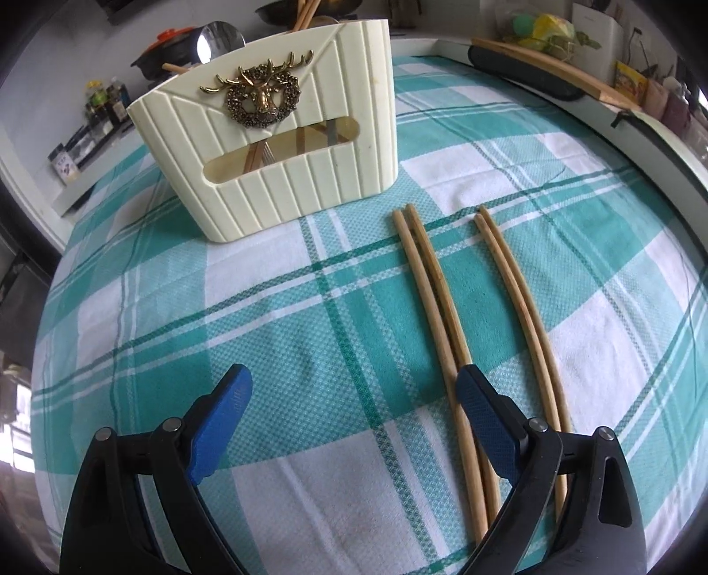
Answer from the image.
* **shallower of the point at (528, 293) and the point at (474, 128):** point at (528, 293)
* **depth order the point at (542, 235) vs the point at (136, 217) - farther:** point at (136, 217)
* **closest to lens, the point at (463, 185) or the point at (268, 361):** point at (268, 361)
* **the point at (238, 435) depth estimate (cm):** 11.7
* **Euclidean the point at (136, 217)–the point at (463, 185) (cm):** 35.1
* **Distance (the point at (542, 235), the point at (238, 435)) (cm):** 22.5
